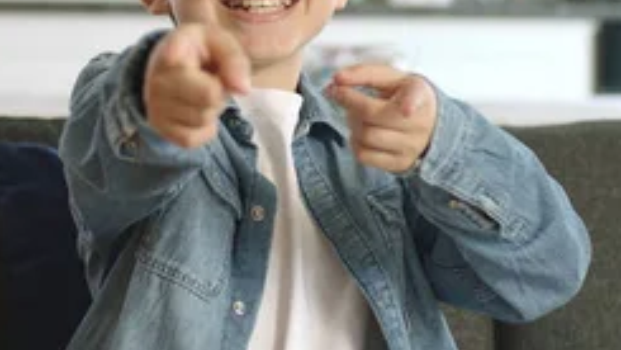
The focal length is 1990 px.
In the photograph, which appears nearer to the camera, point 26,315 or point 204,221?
point 204,221

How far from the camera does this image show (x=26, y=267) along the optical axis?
197cm

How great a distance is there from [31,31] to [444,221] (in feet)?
10.00

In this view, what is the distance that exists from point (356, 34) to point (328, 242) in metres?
2.97

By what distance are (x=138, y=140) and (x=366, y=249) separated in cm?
27

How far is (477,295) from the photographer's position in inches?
67.0

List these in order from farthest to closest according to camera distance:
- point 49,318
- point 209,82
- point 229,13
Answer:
1. point 49,318
2. point 229,13
3. point 209,82

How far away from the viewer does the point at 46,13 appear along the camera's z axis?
14.8 feet

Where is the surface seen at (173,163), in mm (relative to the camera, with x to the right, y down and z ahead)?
(-103, -9, 1495)

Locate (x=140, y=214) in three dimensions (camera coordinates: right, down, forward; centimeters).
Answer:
(-14, 3, 161)

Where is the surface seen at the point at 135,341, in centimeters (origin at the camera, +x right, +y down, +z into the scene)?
(-14, 14, 164)

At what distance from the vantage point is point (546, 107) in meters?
2.52

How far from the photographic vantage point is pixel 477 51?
4.69 meters

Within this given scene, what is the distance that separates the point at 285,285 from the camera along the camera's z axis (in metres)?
1.68

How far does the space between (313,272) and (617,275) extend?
0.57m

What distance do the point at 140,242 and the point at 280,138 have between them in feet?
0.51

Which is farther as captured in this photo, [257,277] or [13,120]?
[13,120]

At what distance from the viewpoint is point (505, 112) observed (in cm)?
241

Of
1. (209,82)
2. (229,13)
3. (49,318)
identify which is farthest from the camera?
(49,318)

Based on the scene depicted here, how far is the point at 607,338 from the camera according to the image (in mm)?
2127

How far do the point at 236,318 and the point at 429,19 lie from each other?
121 inches

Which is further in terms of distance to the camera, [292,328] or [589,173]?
[589,173]

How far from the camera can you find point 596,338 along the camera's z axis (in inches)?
83.7
